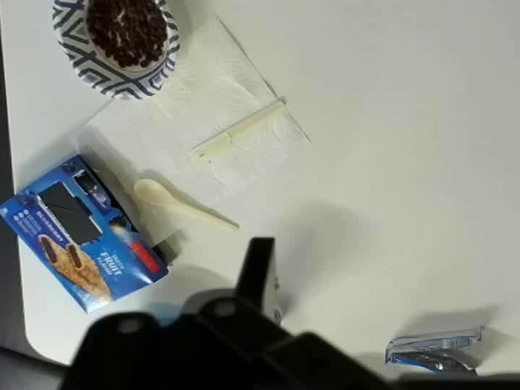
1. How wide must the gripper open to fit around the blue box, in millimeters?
195 millimetres
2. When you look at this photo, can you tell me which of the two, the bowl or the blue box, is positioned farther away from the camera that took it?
the blue box
